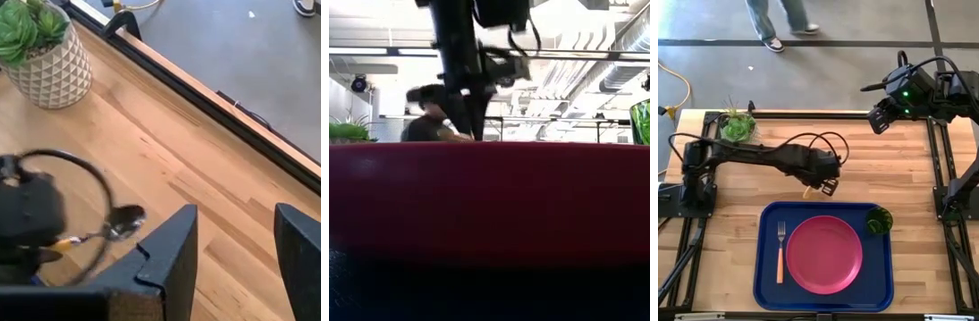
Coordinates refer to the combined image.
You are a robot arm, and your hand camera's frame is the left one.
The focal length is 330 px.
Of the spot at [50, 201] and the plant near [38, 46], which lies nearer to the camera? the spot at [50, 201]
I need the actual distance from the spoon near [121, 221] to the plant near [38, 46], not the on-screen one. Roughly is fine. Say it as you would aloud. thirty centimetres
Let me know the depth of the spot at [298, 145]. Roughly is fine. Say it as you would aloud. one hundred forty-four centimetres
